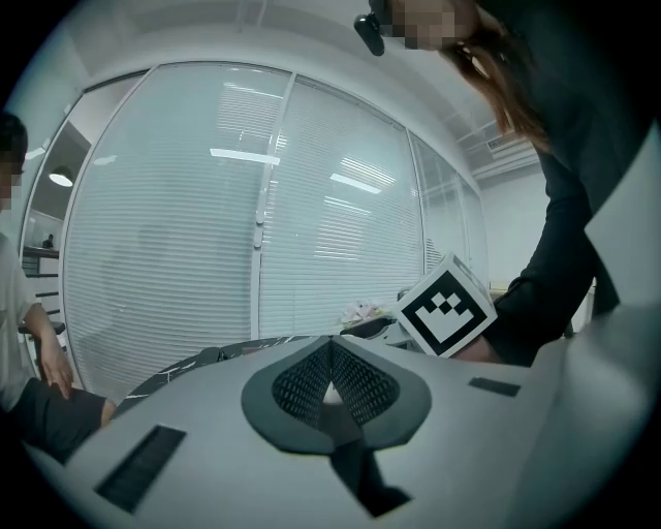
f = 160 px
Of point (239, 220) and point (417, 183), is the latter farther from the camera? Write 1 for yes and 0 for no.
1

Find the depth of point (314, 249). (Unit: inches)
Approximately 28 in

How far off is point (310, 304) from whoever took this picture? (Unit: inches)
Approximately 27 in

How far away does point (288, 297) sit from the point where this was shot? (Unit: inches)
Approximately 26 in

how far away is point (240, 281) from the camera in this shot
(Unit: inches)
Approximately 22 in

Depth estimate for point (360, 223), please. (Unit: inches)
Approximately 33 in

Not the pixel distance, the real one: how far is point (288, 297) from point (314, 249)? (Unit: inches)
Approximately 10 in

